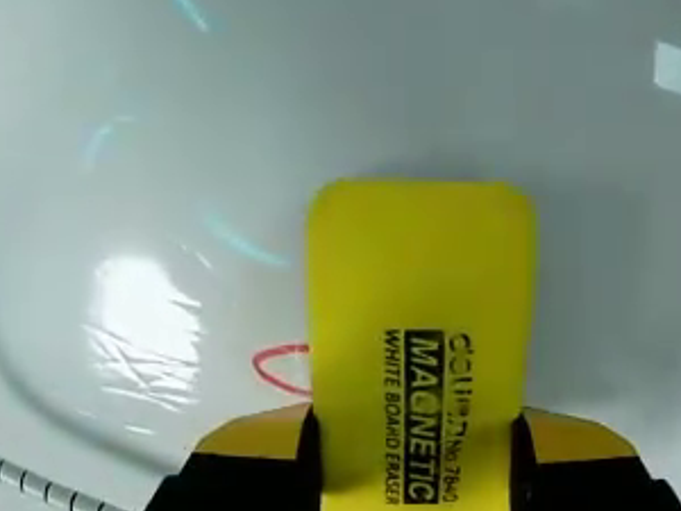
Depth to the yellow eraser at <425, 378>, please. Answer in inches. No need to be exact.
=> about 4 in
Depth to the point at <582, 387>, please. Answer in inches. No need to be exact.
=> about 5 in
Depth to the point at <407, 262>, please. Answer in inches. No need to be exact.
=> about 4 in
Depth to the point at <21, 275>, please. Answer in inches. No need to be exact.
=> about 6 in
Depth to the point at <271, 269>, please. Answer in inches. No need to be exact.
=> about 5 in
